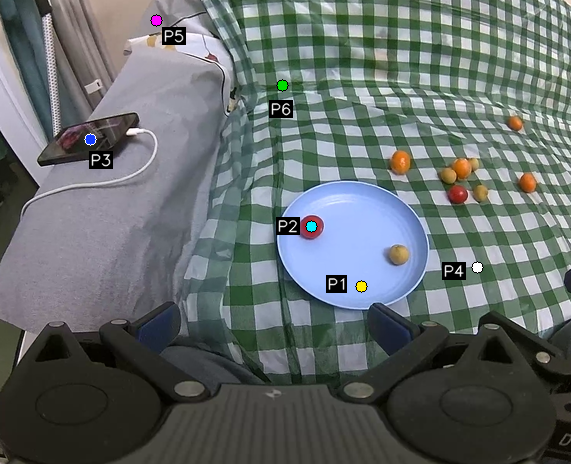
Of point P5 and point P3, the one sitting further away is point P5.
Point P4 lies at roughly 13 in from the camera.
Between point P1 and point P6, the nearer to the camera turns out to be point P1.
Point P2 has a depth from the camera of 14 in.
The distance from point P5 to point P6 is 14 in.
